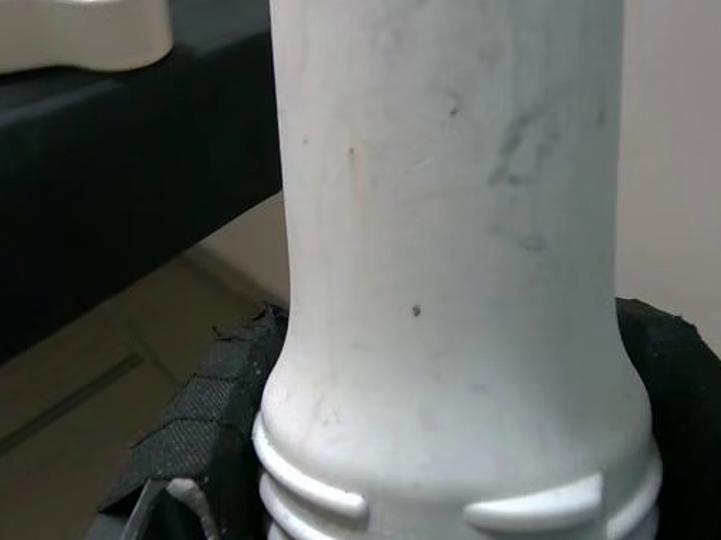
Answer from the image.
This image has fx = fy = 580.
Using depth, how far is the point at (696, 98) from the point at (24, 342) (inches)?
19.5 inches

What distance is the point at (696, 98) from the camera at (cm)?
45.0 centimetres

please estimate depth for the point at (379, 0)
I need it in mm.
54 millimetres

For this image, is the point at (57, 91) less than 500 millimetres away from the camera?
yes

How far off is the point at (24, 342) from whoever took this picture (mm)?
291 millimetres

